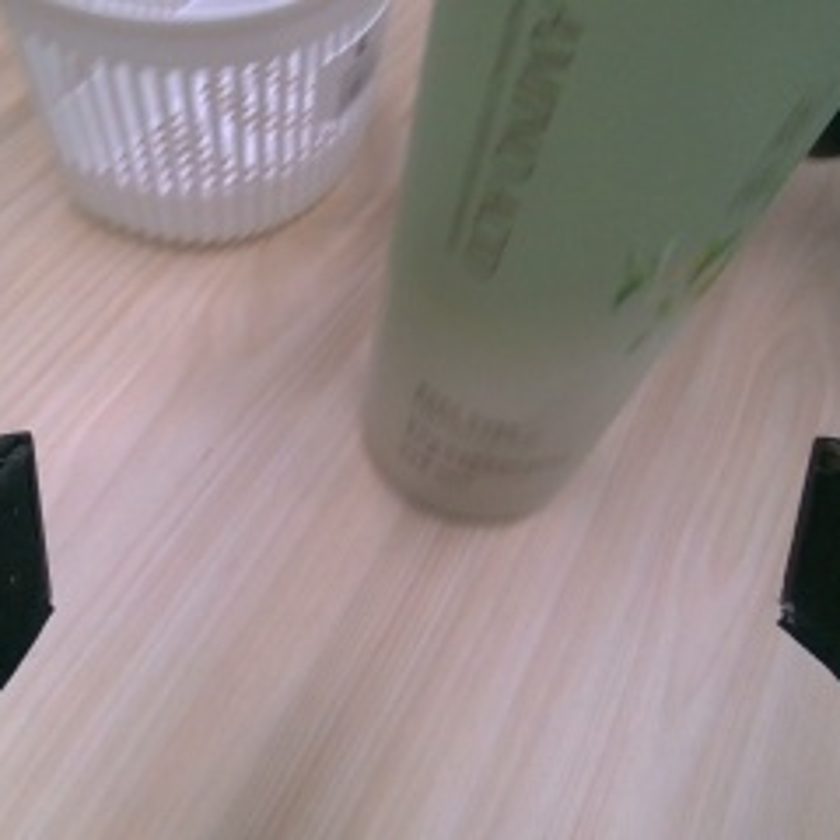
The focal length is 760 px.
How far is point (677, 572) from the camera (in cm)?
24.9
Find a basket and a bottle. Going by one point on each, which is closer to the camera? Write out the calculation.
Basket: pixel (190, 106), depth ~ 24.6 cm
Bottle: pixel (582, 264), depth ~ 15.2 cm
Compare the depths: 15.2 < 24.6
Closer: bottle
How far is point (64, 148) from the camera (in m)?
0.280
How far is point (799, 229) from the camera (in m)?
0.345
